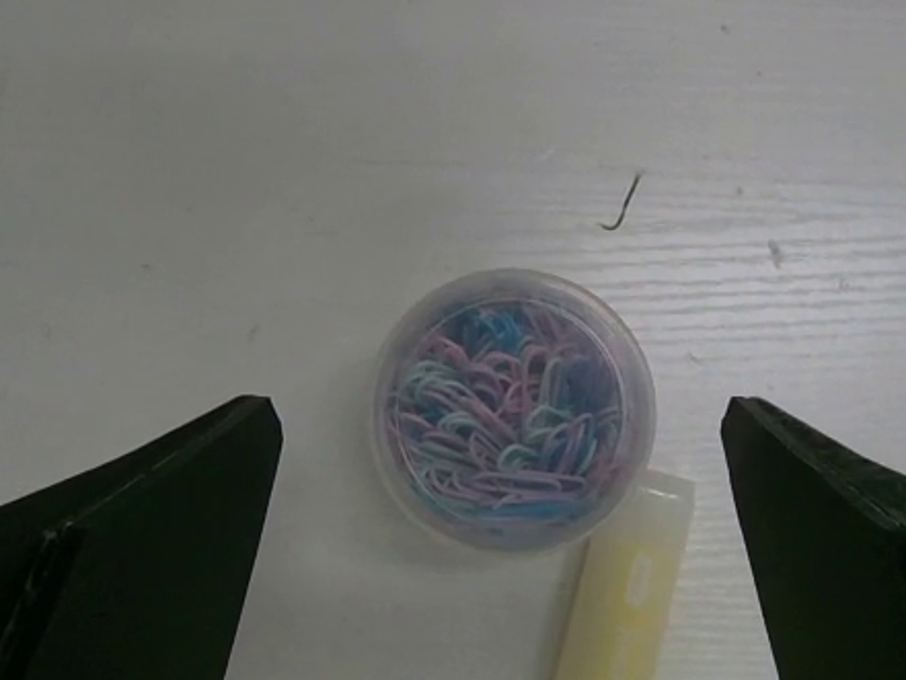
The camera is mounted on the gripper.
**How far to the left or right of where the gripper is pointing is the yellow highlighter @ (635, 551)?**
Around 3.2 centimetres right.

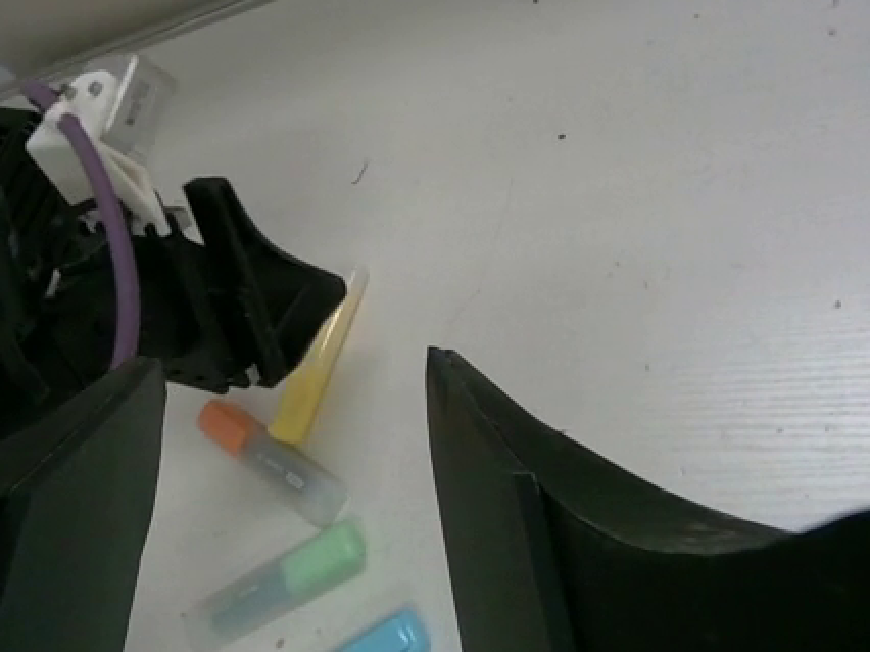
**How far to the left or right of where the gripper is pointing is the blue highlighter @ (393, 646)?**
Around 4.0 centimetres right.

